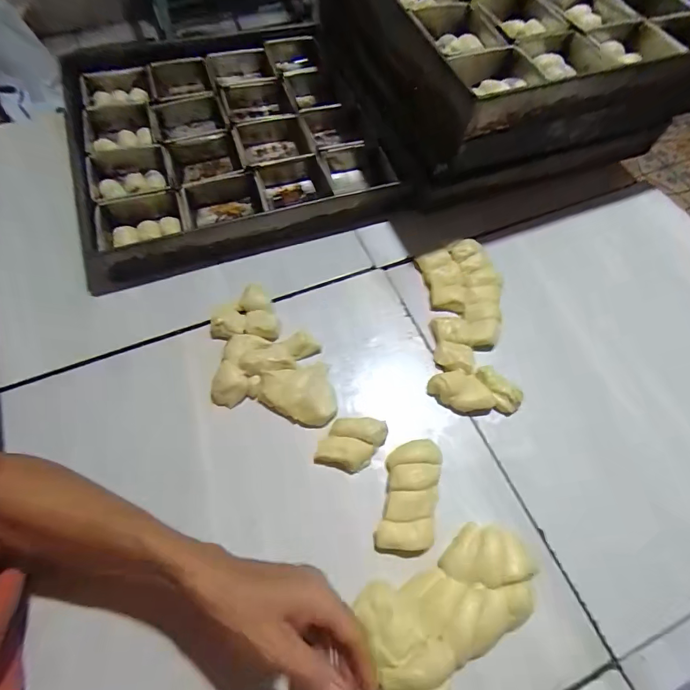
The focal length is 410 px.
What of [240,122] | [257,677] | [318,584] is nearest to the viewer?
[318,584]

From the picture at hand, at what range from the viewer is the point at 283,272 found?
616mm

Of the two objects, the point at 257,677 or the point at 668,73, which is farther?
the point at 668,73

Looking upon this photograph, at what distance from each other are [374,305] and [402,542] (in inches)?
11.42

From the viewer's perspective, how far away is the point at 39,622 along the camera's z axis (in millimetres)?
376

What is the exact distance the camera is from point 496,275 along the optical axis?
561 millimetres

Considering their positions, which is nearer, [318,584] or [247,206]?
[318,584]

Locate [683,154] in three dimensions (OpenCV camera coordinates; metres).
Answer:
(1.642, -0.924, 1.997)

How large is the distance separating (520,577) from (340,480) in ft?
1.220

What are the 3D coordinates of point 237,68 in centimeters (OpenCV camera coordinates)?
(-19.7, -50.9, 76.0)

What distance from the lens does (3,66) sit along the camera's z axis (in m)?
1.500

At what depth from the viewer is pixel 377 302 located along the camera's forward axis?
558 millimetres

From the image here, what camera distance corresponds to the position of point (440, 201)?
634 millimetres

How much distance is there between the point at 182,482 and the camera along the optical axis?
2.341ft

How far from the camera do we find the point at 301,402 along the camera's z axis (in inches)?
18.37

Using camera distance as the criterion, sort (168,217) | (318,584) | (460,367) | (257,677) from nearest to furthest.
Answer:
1. (318,584)
2. (257,677)
3. (460,367)
4. (168,217)

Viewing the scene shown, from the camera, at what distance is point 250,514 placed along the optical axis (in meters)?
0.720

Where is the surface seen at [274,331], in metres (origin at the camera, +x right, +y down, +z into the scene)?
(-0.089, -0.017, 0.518)

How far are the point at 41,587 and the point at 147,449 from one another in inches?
12.82

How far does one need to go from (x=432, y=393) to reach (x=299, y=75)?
0.633 metres

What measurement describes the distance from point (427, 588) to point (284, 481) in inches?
15.02

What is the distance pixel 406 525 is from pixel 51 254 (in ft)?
2.895

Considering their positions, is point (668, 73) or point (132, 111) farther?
point (132, 111)
